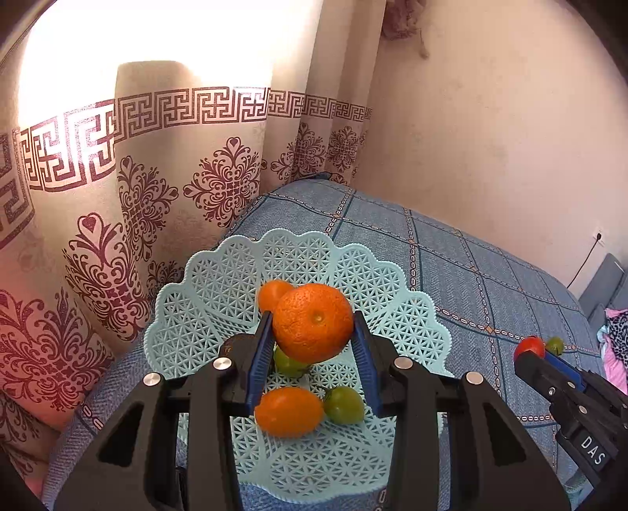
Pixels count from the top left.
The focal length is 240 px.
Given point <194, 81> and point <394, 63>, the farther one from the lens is point <394, 63>.
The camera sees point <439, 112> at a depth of 78.1 centimetres.
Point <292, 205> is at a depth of 36.7 centimetres.
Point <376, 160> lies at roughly 100.4 centimetres from the camera.
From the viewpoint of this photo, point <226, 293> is 20.0 centimetres away.
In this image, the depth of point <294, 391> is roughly 13.5 centimetres.
